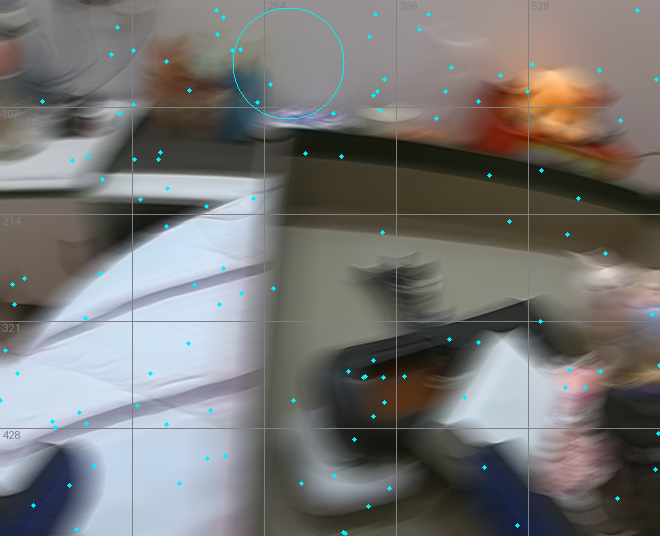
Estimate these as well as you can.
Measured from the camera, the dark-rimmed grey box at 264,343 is 15 cm away.
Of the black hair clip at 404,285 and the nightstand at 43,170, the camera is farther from the nightstand.
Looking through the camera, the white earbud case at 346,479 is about 15 cm away.
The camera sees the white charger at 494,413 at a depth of 14 cm.
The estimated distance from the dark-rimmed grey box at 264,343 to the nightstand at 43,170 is 86 cm.
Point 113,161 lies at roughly 88 cm from the camera.
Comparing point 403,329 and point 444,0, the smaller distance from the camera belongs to point 403,329.
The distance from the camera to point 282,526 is 15 cm.
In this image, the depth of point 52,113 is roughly 94 cm.
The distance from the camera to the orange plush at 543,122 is 89 cm.
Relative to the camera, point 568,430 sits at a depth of 17 cm.
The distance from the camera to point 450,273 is 27 cm.
